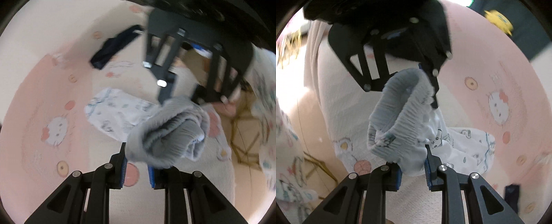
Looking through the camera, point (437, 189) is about six centimetres away.
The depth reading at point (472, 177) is six centimetres.
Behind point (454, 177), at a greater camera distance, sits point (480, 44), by thirty-one centimetres.
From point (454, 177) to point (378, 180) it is five centimetres.
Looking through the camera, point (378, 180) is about six centimetres away.
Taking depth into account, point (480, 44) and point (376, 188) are sixty-five centimetres apart.
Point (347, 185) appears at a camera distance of five centimetres.
